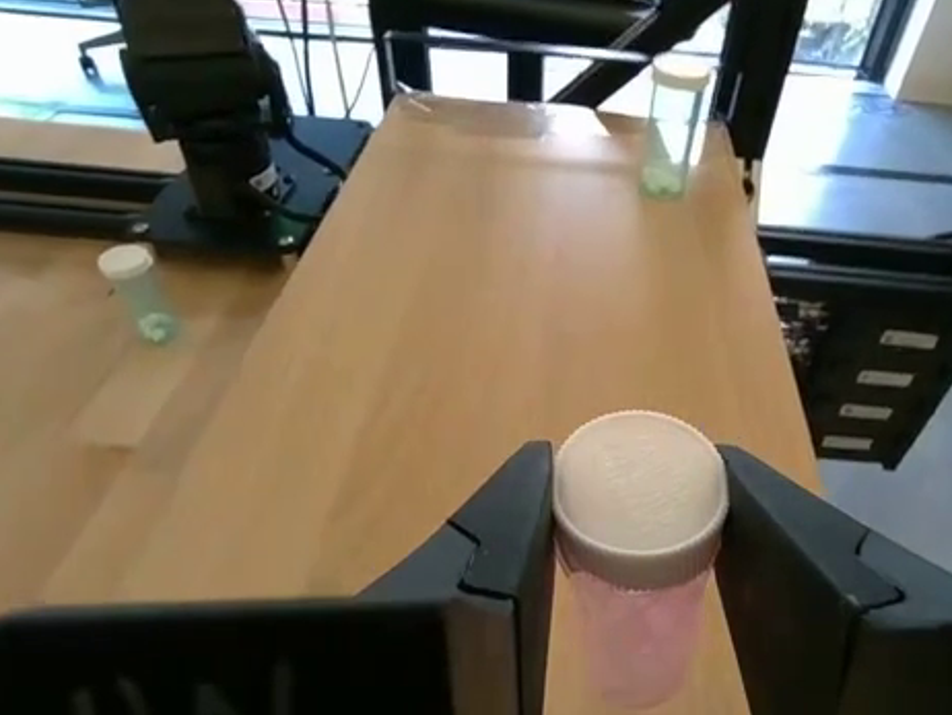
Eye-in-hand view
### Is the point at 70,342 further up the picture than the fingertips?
Yes.

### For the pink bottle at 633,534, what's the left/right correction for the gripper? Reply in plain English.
Close to 0.1 inches to the left.

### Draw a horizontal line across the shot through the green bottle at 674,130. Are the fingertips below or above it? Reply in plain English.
In the shot, the fingertips are below the green bottle at 674,130.

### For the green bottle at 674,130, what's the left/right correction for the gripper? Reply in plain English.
Close to 1.3 inches to the right.

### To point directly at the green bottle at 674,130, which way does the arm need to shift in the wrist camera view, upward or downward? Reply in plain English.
In the picture, up.

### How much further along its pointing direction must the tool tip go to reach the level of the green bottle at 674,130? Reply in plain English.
9.2 inches from the fingertips.

